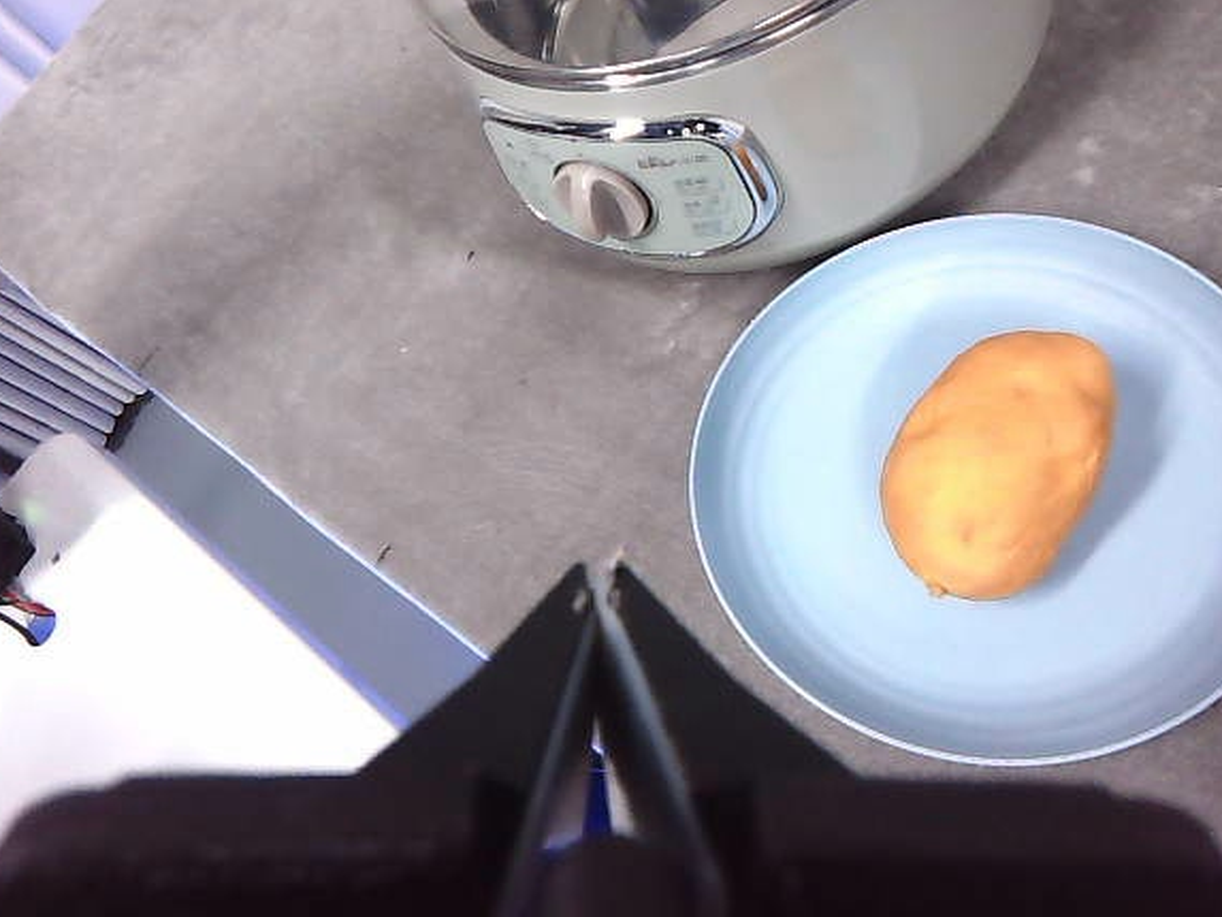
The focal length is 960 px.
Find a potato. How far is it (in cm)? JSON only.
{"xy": [997, 457], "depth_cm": 29.3}
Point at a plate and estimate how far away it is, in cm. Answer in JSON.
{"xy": [1144, 623], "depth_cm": 30.9}
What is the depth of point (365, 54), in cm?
60.0
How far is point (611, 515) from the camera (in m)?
0.402
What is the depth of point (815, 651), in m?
0.341
